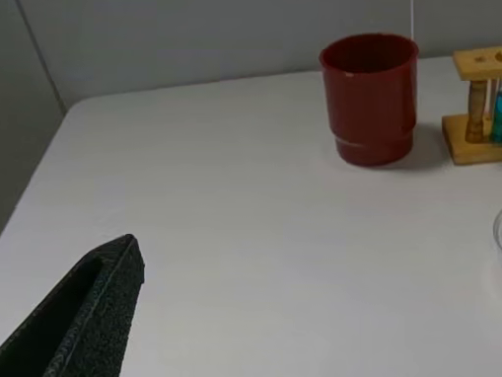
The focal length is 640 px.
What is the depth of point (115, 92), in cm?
73.1
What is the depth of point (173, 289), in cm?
46.9
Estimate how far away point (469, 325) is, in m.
0.411
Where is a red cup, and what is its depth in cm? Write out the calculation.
Position in the image: (379, 89)
Opposite edges: (368, 34), (368, 166)
Size in pixels = 166 - 34 = 132 px
Real size ≈ 11.4 cm
Depth = focal length × real size / size in pixels = 640 × 11.4 / 132 = 55.3 cm
